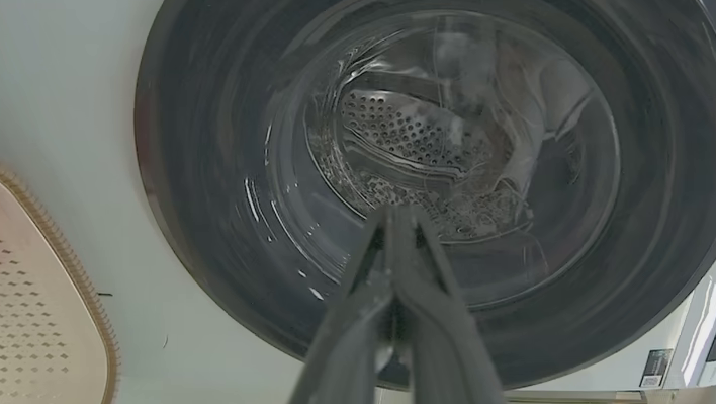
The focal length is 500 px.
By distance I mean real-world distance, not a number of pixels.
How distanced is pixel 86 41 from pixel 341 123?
21.2 centimetres

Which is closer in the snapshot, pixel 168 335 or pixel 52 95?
pixel 52 95

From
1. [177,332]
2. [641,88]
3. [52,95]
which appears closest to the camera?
[641,88]

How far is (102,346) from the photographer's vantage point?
1.600 ft

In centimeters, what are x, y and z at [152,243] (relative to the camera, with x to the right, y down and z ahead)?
(-20.2, 4.1, 50.0)

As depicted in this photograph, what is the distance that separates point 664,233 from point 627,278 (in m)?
0.055

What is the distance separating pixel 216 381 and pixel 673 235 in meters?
0.517

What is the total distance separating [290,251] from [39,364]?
0.278 metres

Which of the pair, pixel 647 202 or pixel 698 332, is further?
pixel 698 332

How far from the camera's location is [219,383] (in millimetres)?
607

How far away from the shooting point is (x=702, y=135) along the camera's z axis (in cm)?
32.4

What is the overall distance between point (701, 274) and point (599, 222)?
0.300ft

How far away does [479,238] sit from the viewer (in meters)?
0.485

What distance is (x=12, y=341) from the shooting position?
490mm

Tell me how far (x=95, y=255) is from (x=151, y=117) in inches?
8.08

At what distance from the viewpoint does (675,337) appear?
18.21 inches

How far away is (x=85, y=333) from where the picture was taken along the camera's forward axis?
481 mm

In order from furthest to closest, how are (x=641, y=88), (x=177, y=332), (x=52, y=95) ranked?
(x=177, y=332) → (x=52, y=95) → (x=641, y=88)

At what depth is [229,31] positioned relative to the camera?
358 millimetres

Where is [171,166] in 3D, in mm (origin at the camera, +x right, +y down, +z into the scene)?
(-152, -29, 414)

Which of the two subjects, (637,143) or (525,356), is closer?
(637,143)

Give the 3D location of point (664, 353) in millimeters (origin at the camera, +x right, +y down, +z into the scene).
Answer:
(310, 154, 472)

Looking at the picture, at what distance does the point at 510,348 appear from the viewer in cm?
48.4
